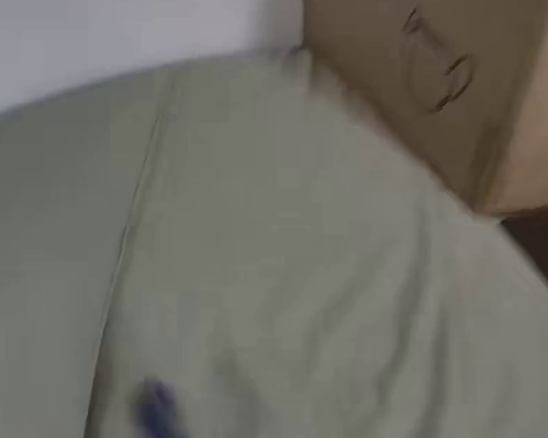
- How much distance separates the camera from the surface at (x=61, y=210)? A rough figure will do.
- 42 centimetres
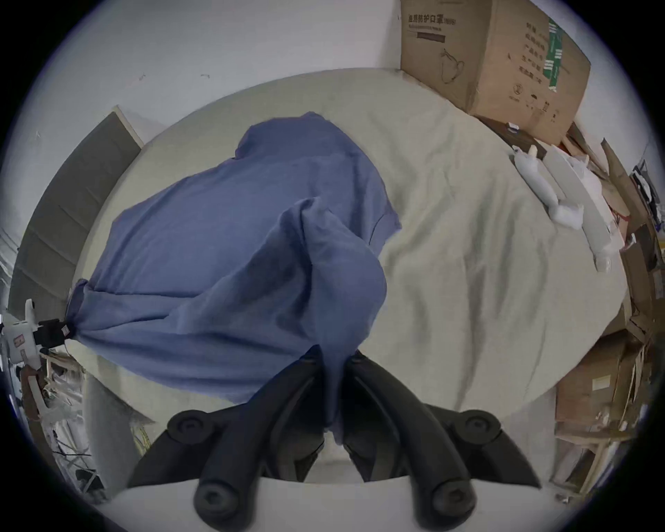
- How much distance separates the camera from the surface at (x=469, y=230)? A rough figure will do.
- 19 centimetres
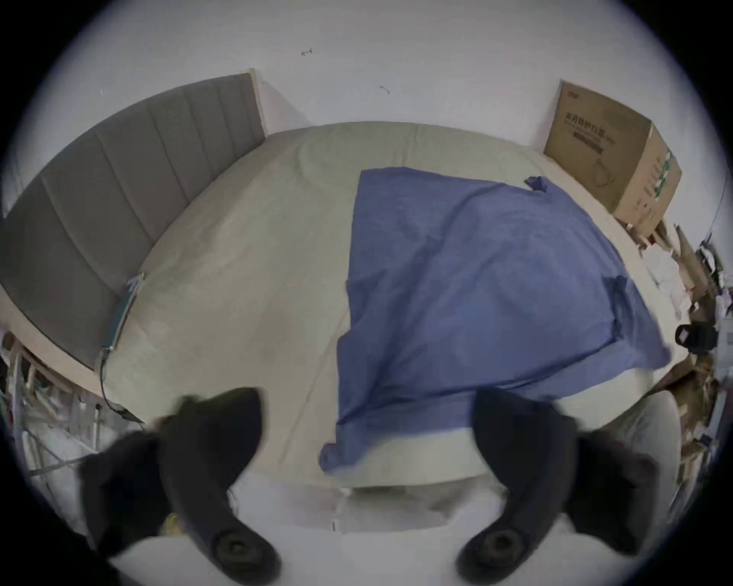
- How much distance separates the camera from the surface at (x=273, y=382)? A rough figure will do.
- 18 centimetres
